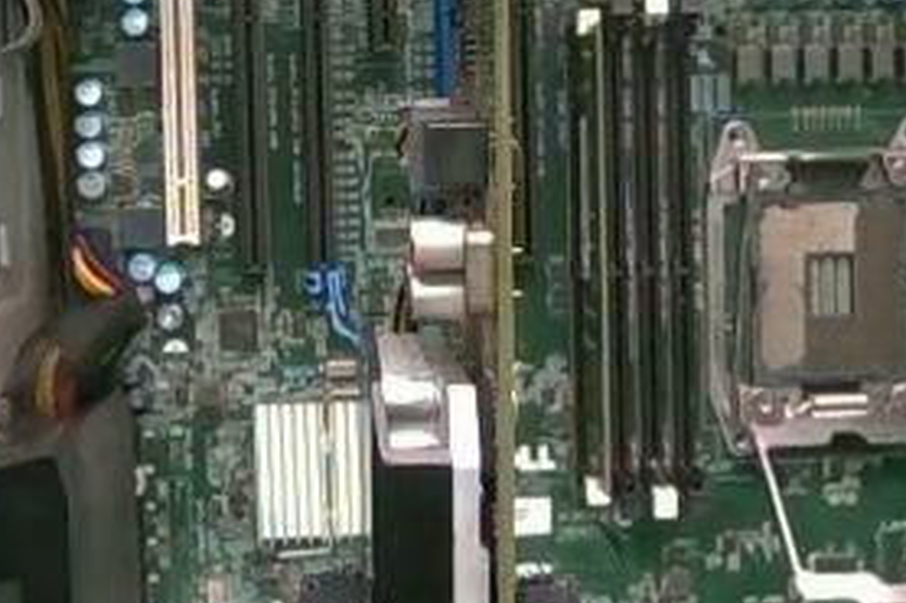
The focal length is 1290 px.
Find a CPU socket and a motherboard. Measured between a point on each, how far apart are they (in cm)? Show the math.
CPU socket: at (832, 308), depth ≈ 39.8 cm
Motherboard: at (809, 27), depth ≈ 39.6 cm
Offset in the image plane ≈ 8.7 cm
Depth offset = 39.8 - 39.6 = 0.2 cm
Distance = √(offset in the image plane² + depth offset²) = √(8.7² + 0.2²) = 8.7 cm
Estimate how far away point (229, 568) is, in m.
0.394
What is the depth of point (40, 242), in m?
0.378
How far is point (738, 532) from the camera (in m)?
0.401
